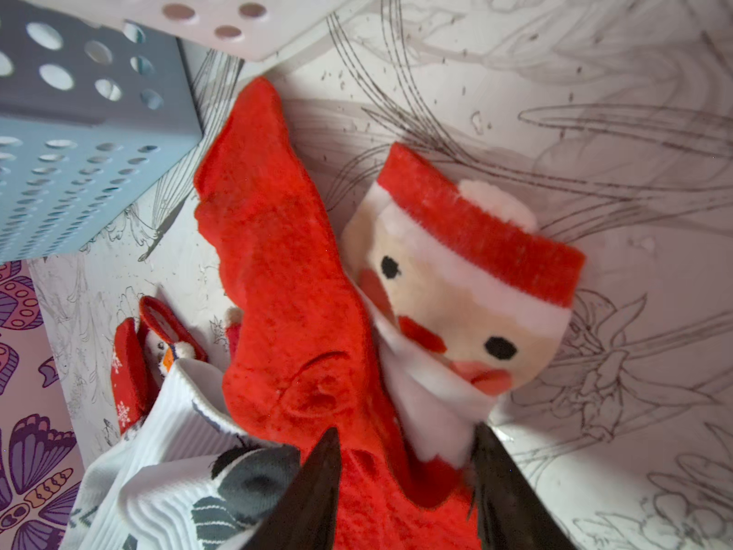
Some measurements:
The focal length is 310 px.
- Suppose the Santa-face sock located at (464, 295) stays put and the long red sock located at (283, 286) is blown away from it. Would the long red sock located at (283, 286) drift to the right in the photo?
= no
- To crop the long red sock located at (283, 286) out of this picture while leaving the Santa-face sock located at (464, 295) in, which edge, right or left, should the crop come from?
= left
